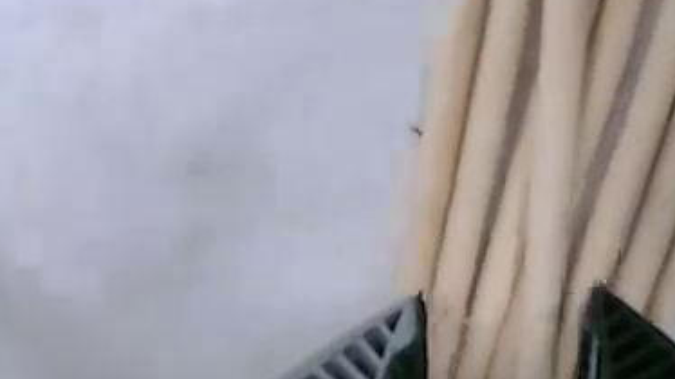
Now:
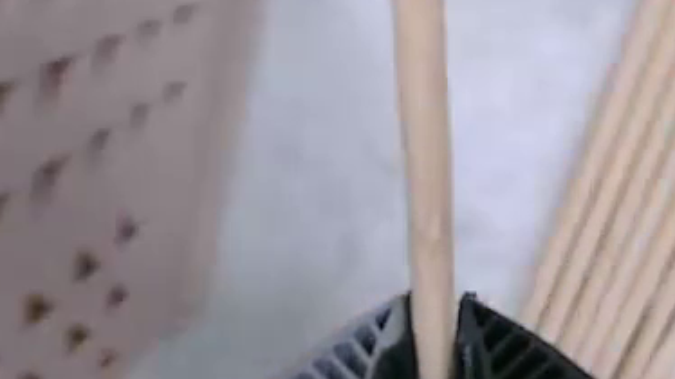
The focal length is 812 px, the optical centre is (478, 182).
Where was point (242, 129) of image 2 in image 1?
out of view
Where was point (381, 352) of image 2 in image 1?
on the gripper
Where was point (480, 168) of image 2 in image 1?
out of view
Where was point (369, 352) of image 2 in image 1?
on the gripper
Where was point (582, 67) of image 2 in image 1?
out of view
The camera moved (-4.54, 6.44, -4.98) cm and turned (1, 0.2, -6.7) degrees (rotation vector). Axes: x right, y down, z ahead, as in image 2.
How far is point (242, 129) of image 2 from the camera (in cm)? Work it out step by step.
In image 1: out of view, so can't triangulate
Depth by eye: about 20.6 cm
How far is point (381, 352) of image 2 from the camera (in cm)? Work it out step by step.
In image 1: it moves with the camera, so can't triangulate
Depth by eye: about 11.6 cm
